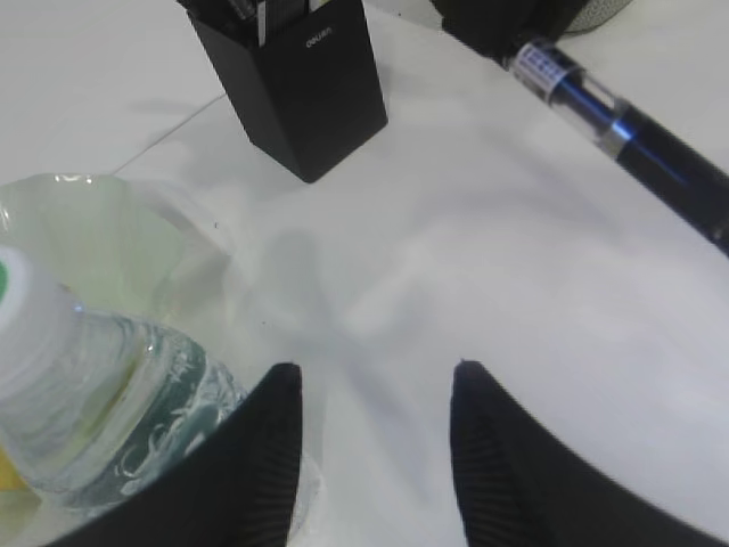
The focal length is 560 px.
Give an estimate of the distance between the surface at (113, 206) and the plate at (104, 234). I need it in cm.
2.0 cm

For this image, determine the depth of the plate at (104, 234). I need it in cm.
33.4 cm

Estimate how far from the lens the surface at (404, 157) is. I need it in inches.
14.5 in

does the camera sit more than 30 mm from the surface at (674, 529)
Yes

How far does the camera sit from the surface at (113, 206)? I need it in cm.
32.5 cm

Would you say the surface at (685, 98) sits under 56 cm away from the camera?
Yes

